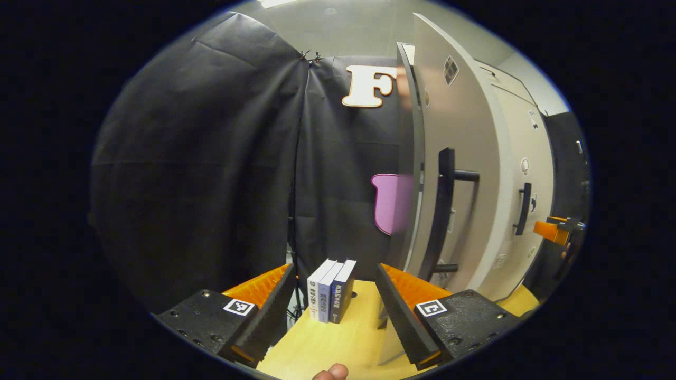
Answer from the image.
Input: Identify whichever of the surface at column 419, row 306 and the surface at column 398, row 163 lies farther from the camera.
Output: surface at column 398, row 163
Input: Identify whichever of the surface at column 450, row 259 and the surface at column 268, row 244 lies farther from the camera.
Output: surface at column 268, row 244
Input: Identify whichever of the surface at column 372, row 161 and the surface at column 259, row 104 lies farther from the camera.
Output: surface at column 372, row 161
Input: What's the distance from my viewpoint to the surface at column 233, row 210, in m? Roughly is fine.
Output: 0.42
